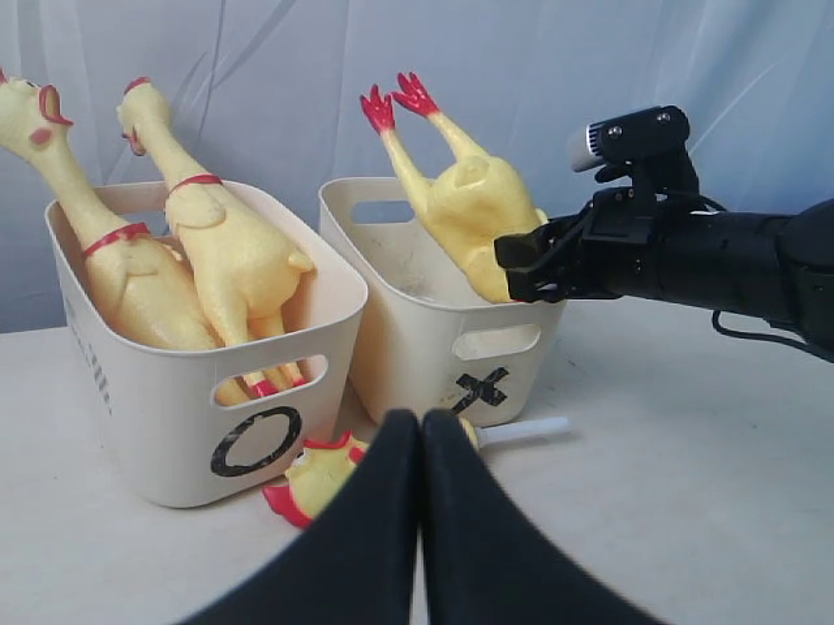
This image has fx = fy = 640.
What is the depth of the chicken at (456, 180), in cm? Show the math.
Actual size: about 7.3 cm
Opposite edges: (415, 213), (490, 155)
Size in pixels = sqrt((490 - 415)^2 + (213 - 155)^2) = 95 px
Depth = focal length * actual size / size in pixels = 640 * 7.3 / 95 = 49.2 cm
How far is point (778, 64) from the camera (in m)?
1.011
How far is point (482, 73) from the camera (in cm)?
80.5
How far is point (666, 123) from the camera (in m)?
0.394
